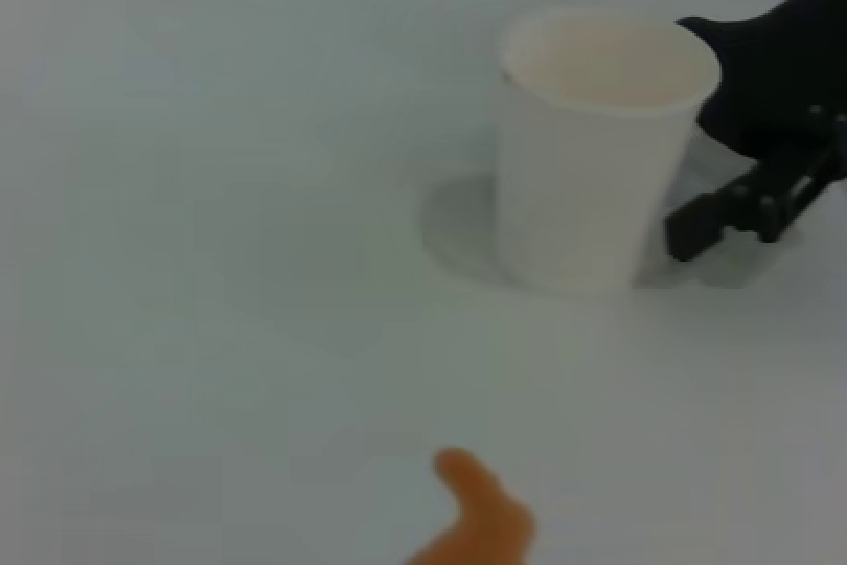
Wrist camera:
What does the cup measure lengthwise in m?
My estimate is 0.098 m.
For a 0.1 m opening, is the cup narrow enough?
yep
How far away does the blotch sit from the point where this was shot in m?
It's about 0.353 m away.
